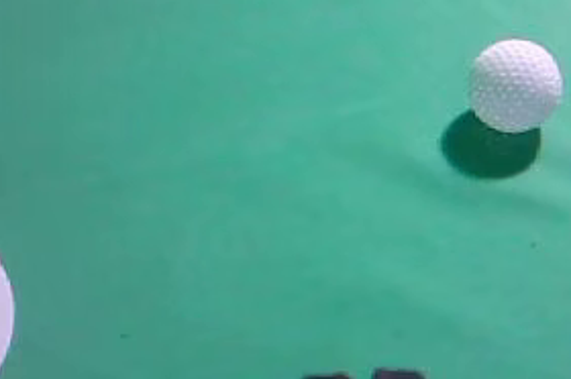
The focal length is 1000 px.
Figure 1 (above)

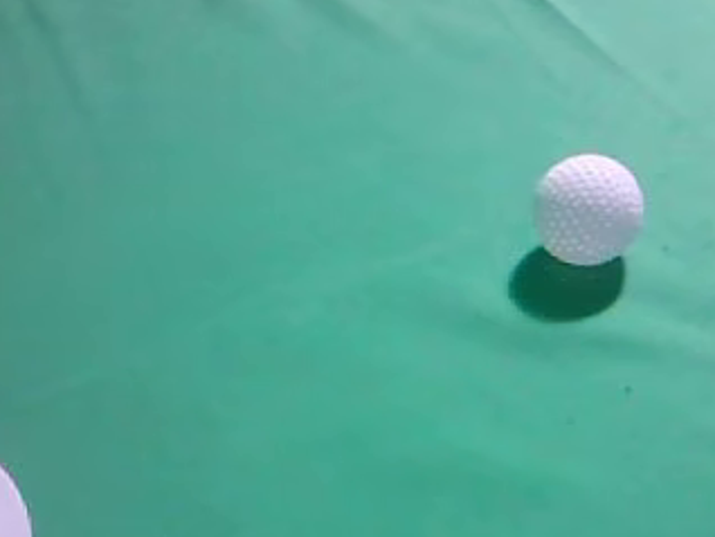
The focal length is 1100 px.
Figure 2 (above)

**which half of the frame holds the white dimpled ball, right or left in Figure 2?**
right

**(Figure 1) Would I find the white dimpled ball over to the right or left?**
right

